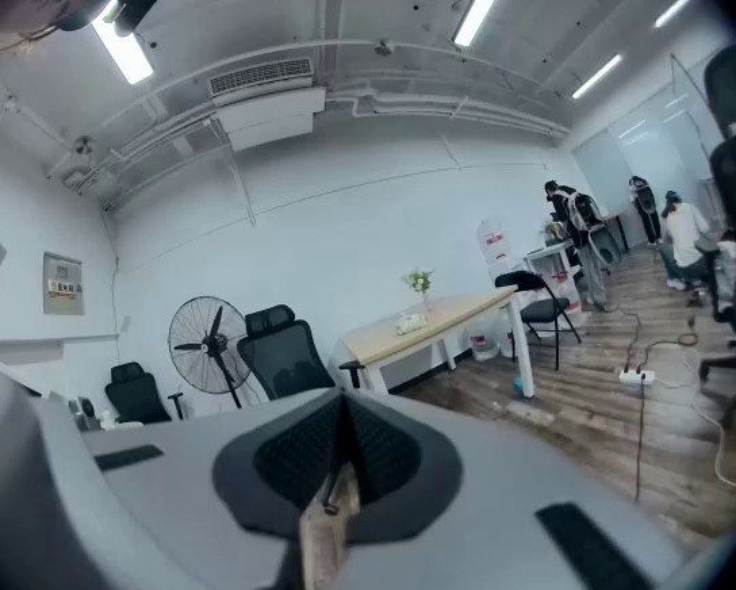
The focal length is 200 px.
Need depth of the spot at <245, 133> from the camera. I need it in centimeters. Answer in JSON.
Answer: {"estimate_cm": 139.9}
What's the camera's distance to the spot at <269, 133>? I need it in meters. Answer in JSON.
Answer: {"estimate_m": 1.543}
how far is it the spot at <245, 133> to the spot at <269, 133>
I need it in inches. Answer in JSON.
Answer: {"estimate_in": 9.6}
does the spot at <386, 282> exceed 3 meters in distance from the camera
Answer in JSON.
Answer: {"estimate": false}
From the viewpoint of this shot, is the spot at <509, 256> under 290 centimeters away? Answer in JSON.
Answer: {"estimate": true}
